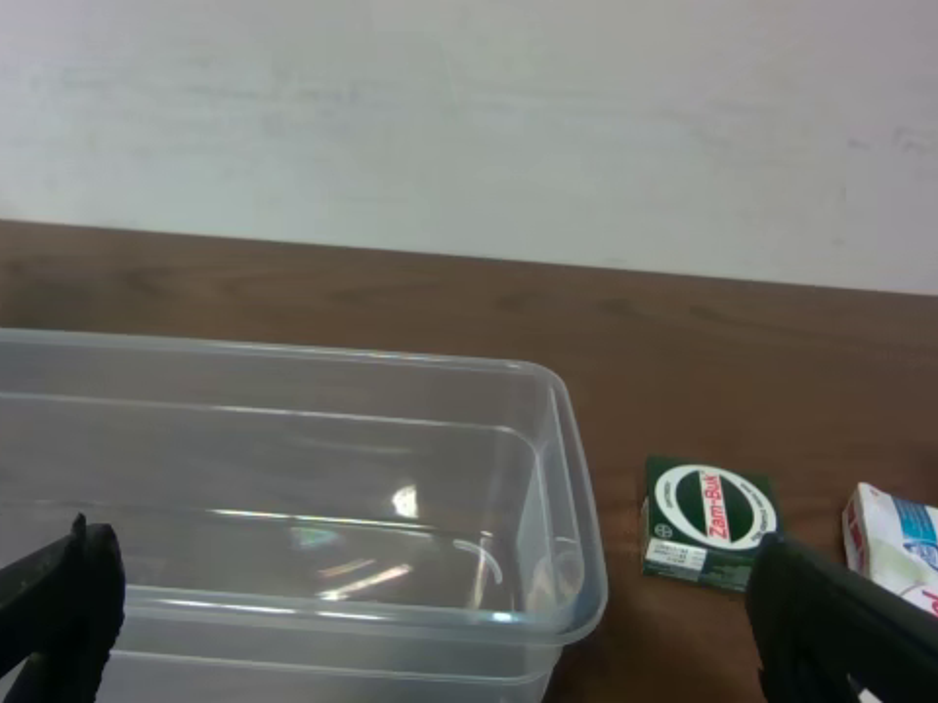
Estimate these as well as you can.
- is the gripper right of the green box at (712, 526)
= No.
- remaining end effector advance to the green box at (712, 526) (inches)? Just the number.
= 6.4
